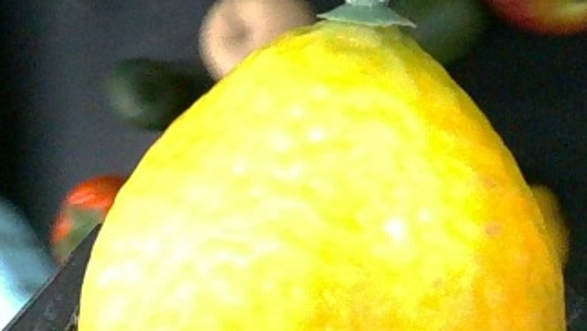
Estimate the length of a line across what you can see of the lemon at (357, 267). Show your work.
Physical size ≈ 4.7 cm
Edge pixels: (88, 267), (562, 267)
Size in pixels = 562 - 88 = 474 px
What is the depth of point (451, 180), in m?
0.065
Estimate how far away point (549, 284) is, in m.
0.068
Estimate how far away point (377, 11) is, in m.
0.081
